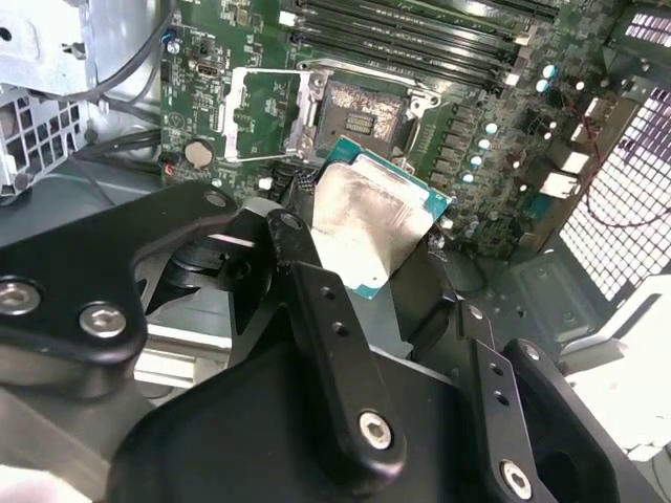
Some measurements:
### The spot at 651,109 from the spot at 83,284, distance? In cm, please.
Roughly 30.9 cm.

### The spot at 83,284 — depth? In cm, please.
About 6.4 cm.

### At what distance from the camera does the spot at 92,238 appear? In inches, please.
2.9 in, roughly.

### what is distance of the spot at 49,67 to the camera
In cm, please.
Approximately 20.8 cm.

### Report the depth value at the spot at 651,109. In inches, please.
Somewhere near 9.8 in.

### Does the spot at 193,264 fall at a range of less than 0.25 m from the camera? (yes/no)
Yes

